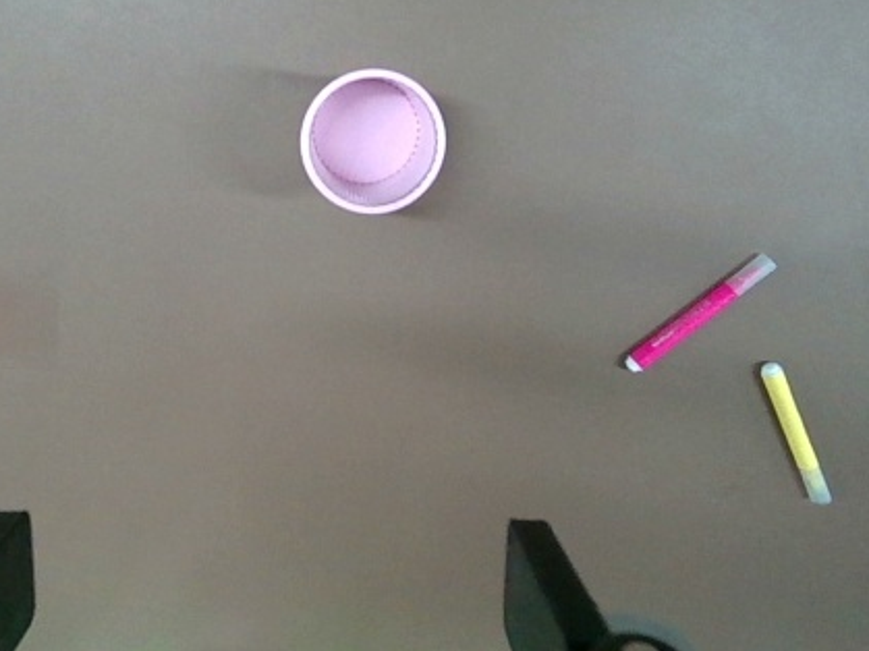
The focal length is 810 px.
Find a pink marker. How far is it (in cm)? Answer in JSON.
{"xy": [720, 297], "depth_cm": 62.2}
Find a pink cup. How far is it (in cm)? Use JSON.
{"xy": [376, 135], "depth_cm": 59.4}
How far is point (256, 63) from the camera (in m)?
0.59
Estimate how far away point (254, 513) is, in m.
0.67
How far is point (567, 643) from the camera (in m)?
0.11
